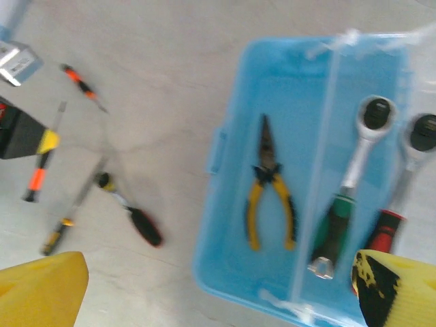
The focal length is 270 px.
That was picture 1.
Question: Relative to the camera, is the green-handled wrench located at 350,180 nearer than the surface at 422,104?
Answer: Yes.

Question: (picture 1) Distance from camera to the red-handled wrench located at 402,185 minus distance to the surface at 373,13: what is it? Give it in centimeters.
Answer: -12.1 cm.

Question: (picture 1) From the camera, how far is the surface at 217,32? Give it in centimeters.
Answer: 39.8 cm.

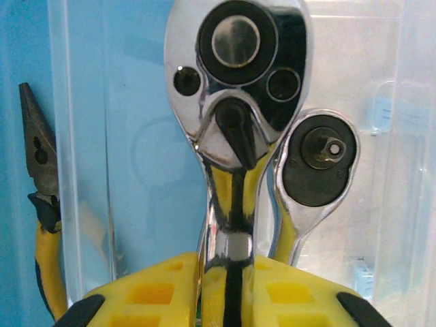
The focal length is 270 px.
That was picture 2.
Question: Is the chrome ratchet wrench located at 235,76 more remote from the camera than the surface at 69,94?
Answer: No.

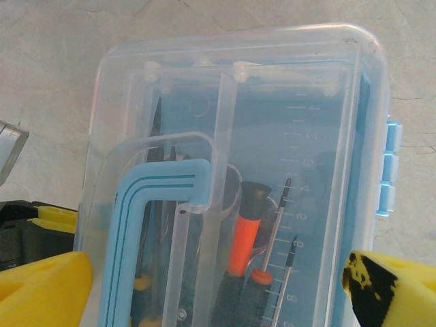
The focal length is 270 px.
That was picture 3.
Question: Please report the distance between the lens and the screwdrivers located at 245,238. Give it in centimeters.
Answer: 13.5 cm.

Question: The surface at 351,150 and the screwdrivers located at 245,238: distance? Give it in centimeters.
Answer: 6.6 cm.

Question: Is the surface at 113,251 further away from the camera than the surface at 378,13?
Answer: No.

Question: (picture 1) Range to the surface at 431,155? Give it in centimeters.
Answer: 19.8 cm.

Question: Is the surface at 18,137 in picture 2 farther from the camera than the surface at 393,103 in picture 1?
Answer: No.

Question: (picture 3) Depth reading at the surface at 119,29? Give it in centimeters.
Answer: 31.0 cm.

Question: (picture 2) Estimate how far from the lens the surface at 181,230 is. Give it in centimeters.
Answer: 17.7 cm.

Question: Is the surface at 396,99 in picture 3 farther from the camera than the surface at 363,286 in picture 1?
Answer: Yes.

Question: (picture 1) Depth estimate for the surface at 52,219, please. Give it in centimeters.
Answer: 42.8 cm.

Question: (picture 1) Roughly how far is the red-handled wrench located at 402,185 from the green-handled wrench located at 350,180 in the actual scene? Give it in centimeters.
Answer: 3.6 cm.

